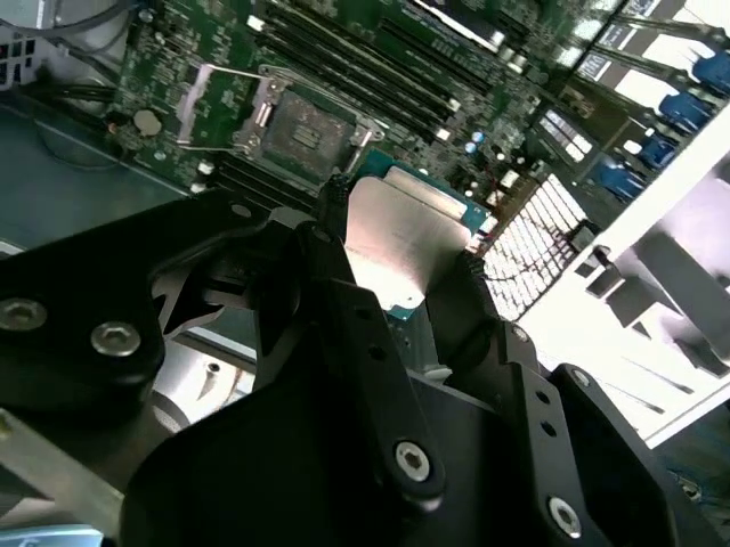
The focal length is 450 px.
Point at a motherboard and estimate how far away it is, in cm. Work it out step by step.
Location: (277, 96)
Endpoints: (111, 108), (543, 108)
Apparent span = 543 − 111 = 432 px
True span ≈ 32.9 cm
Depth = focal length × true span / apparent span = 450 × 32.9 / 432 = 34.3 cm
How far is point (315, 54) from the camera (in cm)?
31.8
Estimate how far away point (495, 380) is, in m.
0.102
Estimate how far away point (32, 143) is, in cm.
33.0
